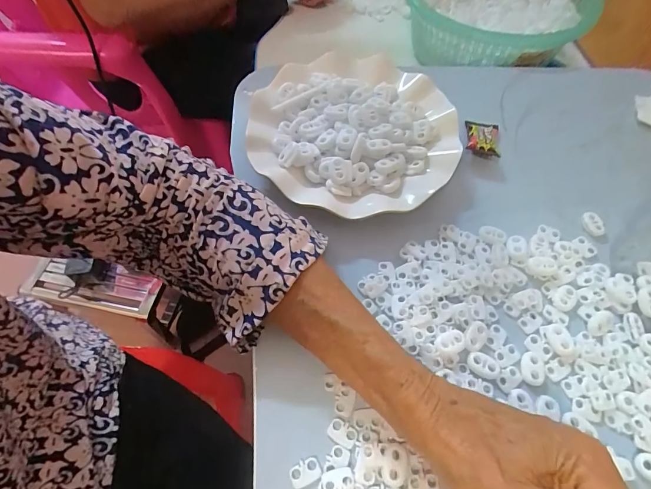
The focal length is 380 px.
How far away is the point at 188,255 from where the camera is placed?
24.7 centimetres

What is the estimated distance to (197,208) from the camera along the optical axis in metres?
0.244

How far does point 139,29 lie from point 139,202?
541 millimetres

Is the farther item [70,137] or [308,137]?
[308,137]

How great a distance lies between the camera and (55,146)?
0.615 ft

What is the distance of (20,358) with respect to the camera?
25.6 centimetres

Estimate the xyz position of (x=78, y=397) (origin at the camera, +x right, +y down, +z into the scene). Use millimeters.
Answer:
(-208, 128, 316)

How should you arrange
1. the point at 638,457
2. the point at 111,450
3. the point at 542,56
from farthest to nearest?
the point at 542,56, the point at 111,450, the point at 638,457

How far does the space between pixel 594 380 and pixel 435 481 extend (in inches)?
5.18

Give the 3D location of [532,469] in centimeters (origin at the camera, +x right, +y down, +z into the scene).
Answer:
(9.1, 9.9, 16.6)

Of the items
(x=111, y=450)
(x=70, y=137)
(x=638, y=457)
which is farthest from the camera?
(x=111, y=450)

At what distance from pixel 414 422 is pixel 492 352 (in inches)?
3.96

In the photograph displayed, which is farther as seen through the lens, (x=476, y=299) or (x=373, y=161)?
(x=373, y=161)

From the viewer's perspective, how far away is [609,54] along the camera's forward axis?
564 mm

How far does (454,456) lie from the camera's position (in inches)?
6.90

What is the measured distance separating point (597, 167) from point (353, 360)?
1.043 feet

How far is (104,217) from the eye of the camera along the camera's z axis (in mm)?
218

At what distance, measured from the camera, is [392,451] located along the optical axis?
0.739 feet

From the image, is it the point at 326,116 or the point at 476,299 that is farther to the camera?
the point at 326,116

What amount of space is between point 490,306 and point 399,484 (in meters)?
0.138

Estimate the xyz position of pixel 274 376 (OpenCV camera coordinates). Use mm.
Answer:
(-34, 88, 251)

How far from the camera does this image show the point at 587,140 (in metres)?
0.370

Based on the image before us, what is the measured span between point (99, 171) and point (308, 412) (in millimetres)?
189
